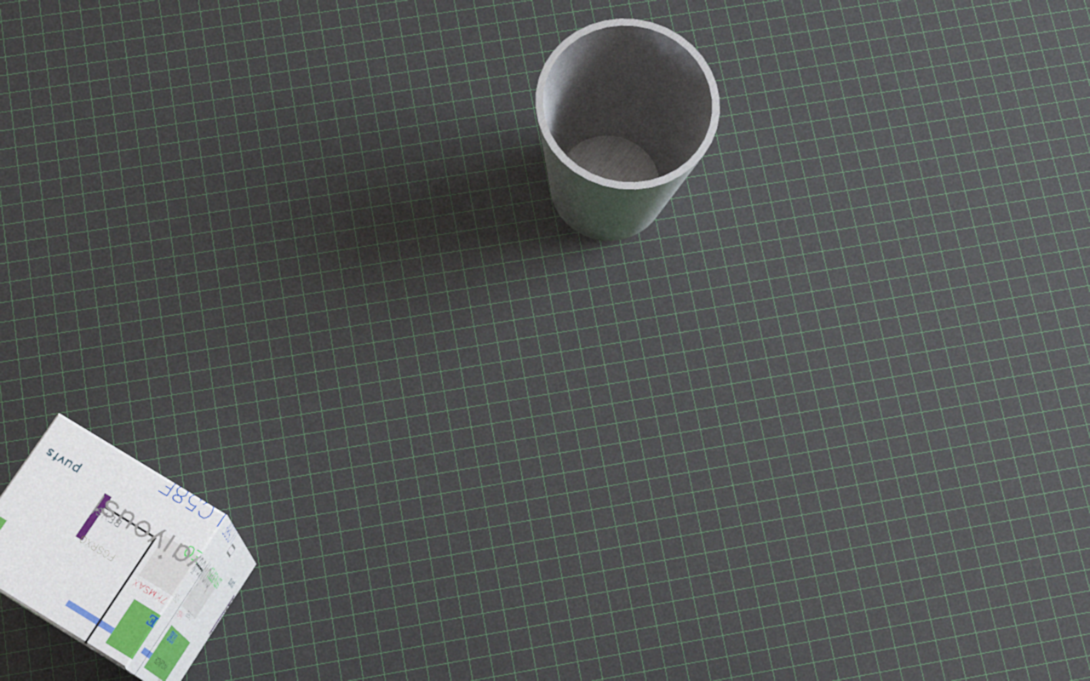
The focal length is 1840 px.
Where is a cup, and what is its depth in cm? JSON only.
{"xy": [622, 123], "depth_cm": 85.2}
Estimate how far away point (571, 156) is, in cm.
85.9
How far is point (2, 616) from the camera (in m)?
0.790
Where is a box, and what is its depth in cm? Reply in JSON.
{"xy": [117, 553], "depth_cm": 68.6}
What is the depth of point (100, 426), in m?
0.815
